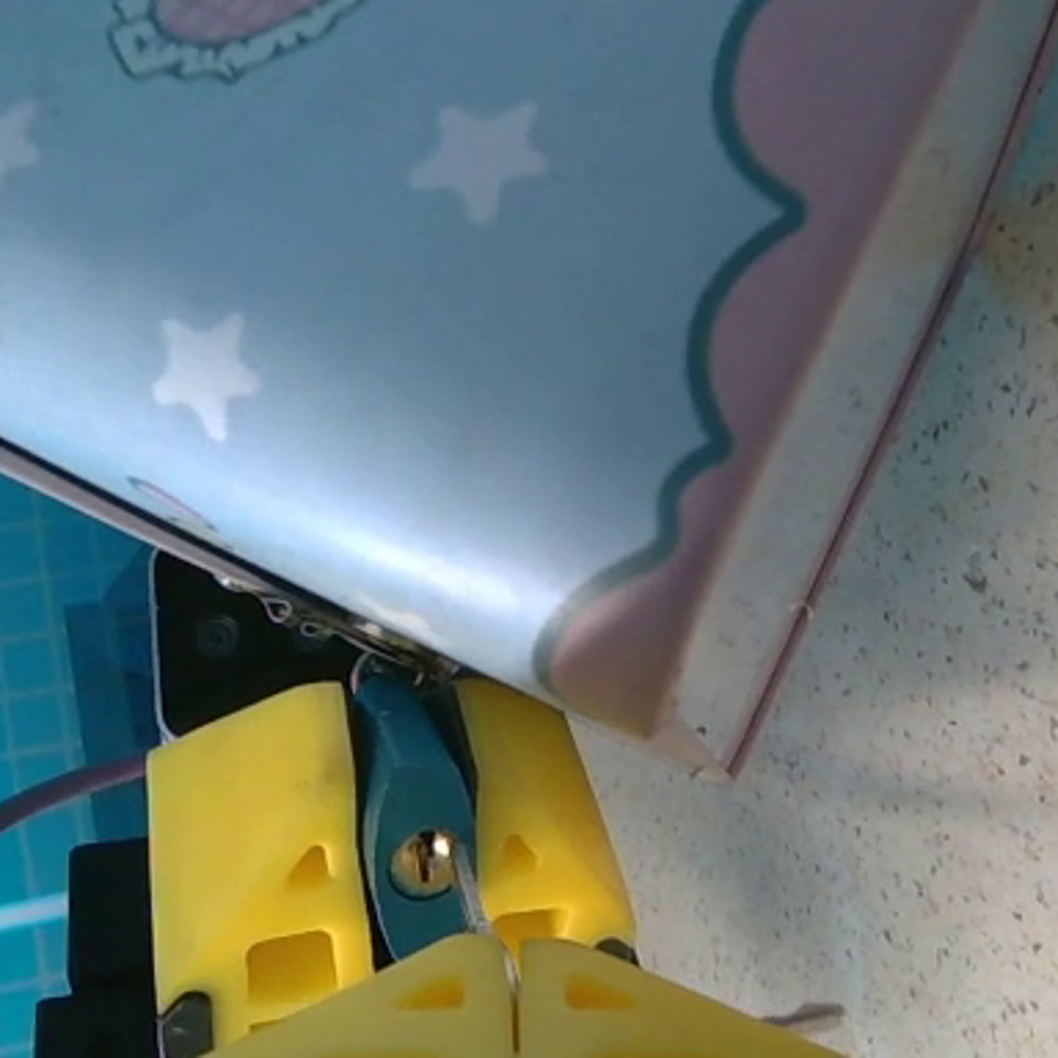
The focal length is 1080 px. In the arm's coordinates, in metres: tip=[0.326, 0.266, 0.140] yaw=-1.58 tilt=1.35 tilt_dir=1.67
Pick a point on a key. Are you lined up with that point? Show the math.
Key: pixel (475, 899)
Where the gripper would land if lowered straight down: right of the picture
Gap right in the picture ≈ -0.022 m
Gap up in the picture ≈ -0.011 m
Picture right, in the arm's axes = (cos(yaw), sin(yaw)) = (cos(-1.58), sin(-1.58)) = (-0.009, -1.000)
Picture up, in the arm's axes = (-sin(yaw), cos(yaw)) = (1.000, -0.009)
Move = gap right * picture right + gap up * picture up = -0.022 * (-0.009, -1.000) + (-0.011) * (1.000, -0.009) = (-0.011, 0.022) m
Target = tip + move = (0.326, 0.266) + (-0.011, 0.022) = (0.315, 0.288) m
Distance to move = sqrt((-0.011)^2 + 0.022^2) = 0.025 m
Lined up (within 0.02 m)? 0.025 >= 0.02, so no
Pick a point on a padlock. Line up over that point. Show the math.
Padlock: pixel (403, 786)
Where the gripper would land if lowered straight down: right of the picture
Gap right in the picture ≈ -0.027 m
Gap up in the picture ≈ 0.002 m
Picture right, in the arm's axes = (cos(yaw), sin(yaw)) = (cos(-1.58), sin(-1.58)) = (-0.009, -1.000)
Picture up, in the arm's axes = (-sin(yaw), cos(yaw)) = (1.000, -0.009)
Move = gap right * picture right + gap up * picture up = -0.027 * (-0.009, -1.000) + 0.002 * (1.000, -0.009) = (0.002, 0.027) m
Target = tip + move = (0.326, 0.266) + (0.002, 0.027) = (0.328, 0.293) m
Distance to move = sqrt(0.002^2 + 0.027^2) = 0.027 m
Lined up before moving (within 0.02 m)? 0.027 >= 0.02, so no
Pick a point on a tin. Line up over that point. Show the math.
Tin: pixel (444, 199)
Where the gripper would land if lowered straight down: right of the picture
Gap right in the picture ≈ 0.002 m
Gap up in the picture ≈ 0.067 m
Picture right, in the arm's axes = (cos(yaw), sin(yaw)) = (cos(-1.58), sin(-1.58)) = (-0.009, -1.000)
Picture up, in the arm's axes = (-sin(yaw), cos(yaw)) = (1.000, -0.009)
Move = gap right * picture right + gap up * picture up = 0.002 * (-0.009, -1.000) + 0.067 * (1.000, -0.009) = (0.067, -0.003) m
Target = tip + move = (0.326, 0.266) + (0.067, -0.003) = (0.393, 0.263) m
Distance to move = sqrt(0.067^2 + (-0.003)^2) = 0.067 m
Lined up before moving (within 0.02 m)? 0.067 >= 0.02, so no
